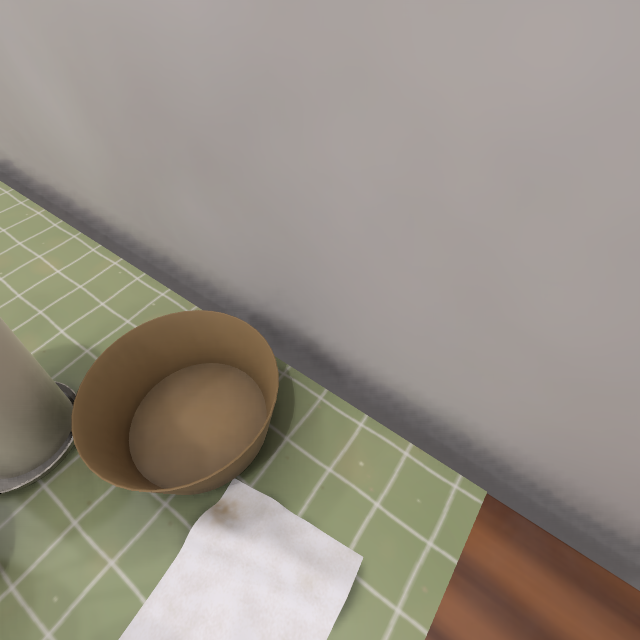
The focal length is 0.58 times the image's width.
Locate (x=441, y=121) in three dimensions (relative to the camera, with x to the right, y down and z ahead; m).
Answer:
(0.052, -0.085, 0.163)

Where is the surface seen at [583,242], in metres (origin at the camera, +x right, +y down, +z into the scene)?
(0.111, -0.033, 0.160)

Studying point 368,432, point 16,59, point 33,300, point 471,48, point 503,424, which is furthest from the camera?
point 33,300

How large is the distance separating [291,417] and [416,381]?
0.358 ft

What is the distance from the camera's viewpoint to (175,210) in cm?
35.8

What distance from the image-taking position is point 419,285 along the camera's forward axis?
0.23 meters

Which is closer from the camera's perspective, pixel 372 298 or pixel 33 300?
pixel 372 298

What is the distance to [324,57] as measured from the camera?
0.17 metres

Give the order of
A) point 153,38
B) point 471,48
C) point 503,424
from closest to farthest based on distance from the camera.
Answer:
1. point 471,48
2. point 153,38
3. point 503,424

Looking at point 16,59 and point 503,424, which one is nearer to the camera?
point 503,424

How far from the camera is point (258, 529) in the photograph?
0.26 meters

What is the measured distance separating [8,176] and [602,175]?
2.670 ft

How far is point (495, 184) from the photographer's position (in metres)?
0.17

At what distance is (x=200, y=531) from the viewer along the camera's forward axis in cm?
25.9

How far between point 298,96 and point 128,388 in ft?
0.84

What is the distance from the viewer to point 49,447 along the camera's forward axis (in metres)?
0.29

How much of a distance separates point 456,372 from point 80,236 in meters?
0.47

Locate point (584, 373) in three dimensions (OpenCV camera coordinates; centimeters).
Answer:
(14.1, 2.8, 20.2)

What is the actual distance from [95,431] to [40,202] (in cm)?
52.6

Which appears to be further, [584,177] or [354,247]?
[354,247]

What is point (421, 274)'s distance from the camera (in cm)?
22.6

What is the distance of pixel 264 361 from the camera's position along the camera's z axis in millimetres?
310

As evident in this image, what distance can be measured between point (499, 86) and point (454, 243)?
0.07 metres
